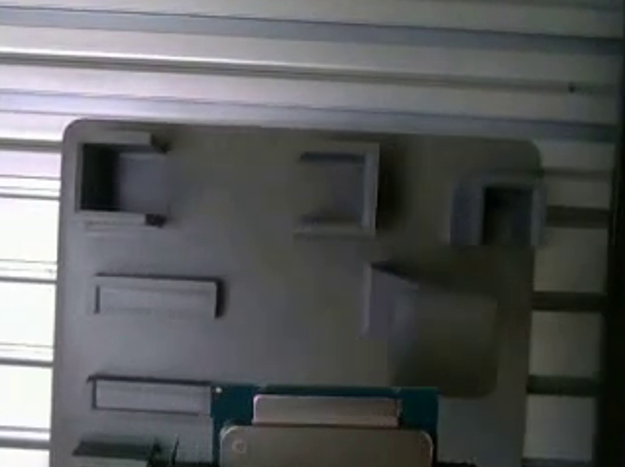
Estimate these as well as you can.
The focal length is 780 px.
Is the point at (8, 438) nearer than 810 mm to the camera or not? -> yes
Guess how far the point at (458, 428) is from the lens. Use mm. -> 361 mm
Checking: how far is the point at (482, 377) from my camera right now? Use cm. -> 22.0 cm
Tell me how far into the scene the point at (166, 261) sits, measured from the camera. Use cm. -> 35.2 cm
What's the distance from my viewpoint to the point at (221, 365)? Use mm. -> 354 mm
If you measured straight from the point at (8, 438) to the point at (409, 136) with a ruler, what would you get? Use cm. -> 23.6 cm
